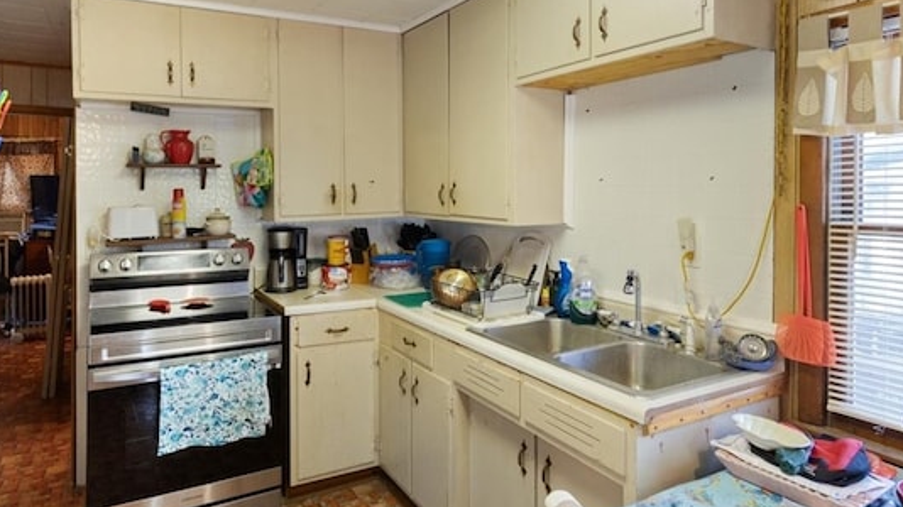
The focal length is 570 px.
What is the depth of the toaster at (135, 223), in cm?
274.8
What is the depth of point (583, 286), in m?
2.264
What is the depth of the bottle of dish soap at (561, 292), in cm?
238.1
